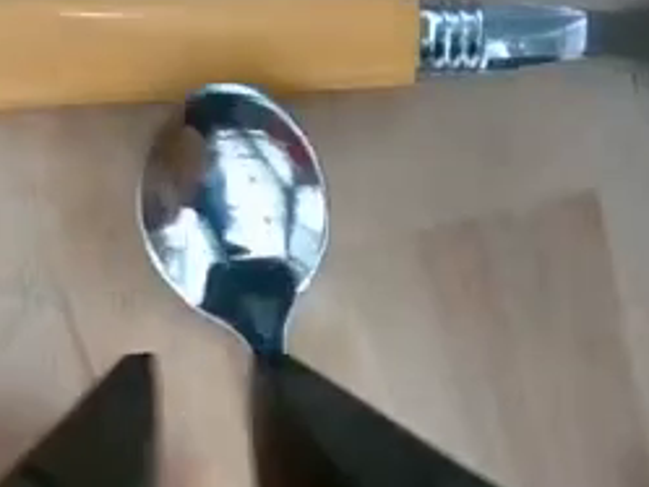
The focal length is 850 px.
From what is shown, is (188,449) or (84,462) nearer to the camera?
(84,462)

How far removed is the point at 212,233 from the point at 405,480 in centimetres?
5.8

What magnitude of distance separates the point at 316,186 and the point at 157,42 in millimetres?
33

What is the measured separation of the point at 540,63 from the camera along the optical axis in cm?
13.3

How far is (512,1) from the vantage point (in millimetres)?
135

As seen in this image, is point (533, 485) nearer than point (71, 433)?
No

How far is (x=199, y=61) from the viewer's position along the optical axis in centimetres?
12.8

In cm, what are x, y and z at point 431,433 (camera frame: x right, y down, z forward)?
(1.7, 3.2, 15.0)

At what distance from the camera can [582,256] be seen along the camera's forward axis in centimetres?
14.5

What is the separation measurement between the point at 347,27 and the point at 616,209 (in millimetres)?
52

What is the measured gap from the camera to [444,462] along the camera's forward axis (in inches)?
3.05

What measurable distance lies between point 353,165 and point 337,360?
3.3 cm

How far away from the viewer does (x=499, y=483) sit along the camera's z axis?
0.153 metres

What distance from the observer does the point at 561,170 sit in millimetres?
142

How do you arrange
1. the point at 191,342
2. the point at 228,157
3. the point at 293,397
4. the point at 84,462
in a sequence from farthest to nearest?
1. the point at 191,342
2. the point at 228,157
3. the point at 293,397
4. the point at 84,462

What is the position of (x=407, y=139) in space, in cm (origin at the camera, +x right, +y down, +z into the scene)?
(1.2, -1.6, 13.9)

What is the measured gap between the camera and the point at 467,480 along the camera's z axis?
0.244 feet
